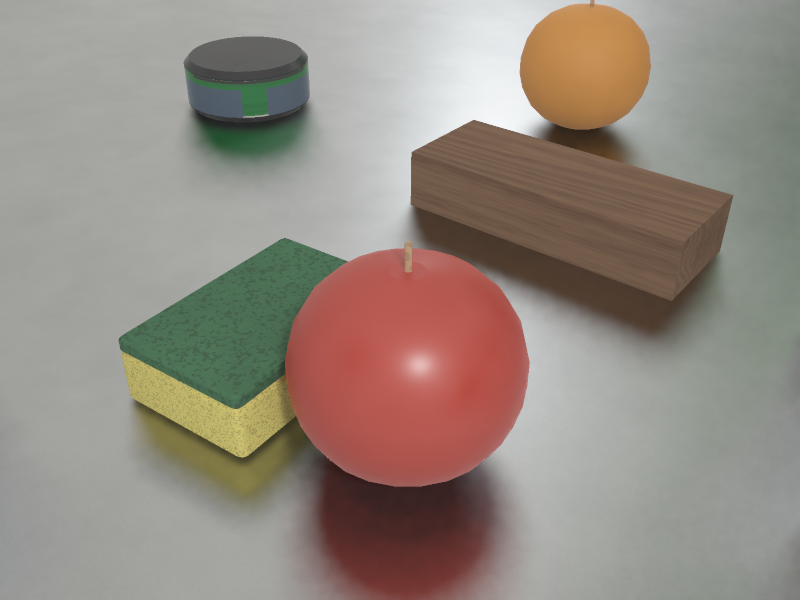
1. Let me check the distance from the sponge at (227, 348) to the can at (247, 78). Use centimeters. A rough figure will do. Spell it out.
twenty-nine centimetres
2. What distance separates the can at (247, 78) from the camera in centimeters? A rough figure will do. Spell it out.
fifty-seven centimetres
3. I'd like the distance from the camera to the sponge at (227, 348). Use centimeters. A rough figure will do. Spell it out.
thirty-three centimetres
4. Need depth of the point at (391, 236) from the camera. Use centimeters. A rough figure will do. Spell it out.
forty-six centimetres
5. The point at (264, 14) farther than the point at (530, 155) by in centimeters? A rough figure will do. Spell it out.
thirty-four centimetres
